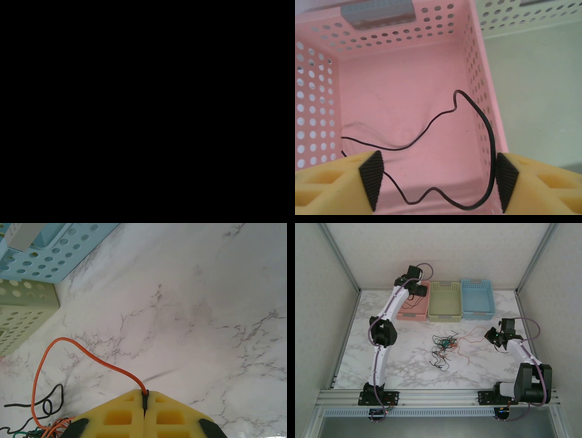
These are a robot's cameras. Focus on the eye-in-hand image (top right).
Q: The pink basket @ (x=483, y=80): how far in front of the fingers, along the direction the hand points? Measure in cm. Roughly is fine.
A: 10 centimetres
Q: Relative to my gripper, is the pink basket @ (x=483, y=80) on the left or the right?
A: right
